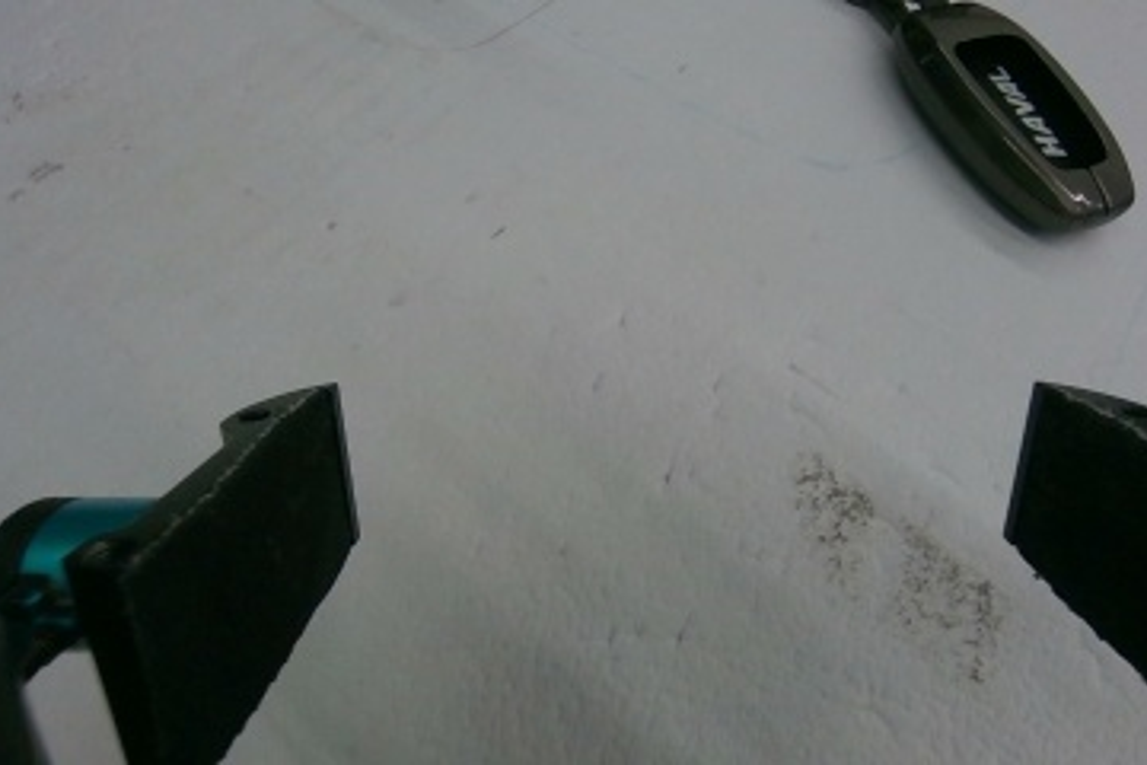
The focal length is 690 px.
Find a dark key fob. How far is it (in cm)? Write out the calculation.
Position in the image: (1005, 106)
Edge pixels: (944, 141), (1051, 55)
Size in the image = sqrt((1051 - 944)^2 + (141 - 55)^2) = 137 px
Actual size: about 4.1 cm
Depth = focal length * actual size / size in the image = 690 * 4.1 / 137 = 20.6 cm
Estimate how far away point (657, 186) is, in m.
0.195
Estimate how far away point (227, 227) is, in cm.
18.1
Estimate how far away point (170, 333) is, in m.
0.165
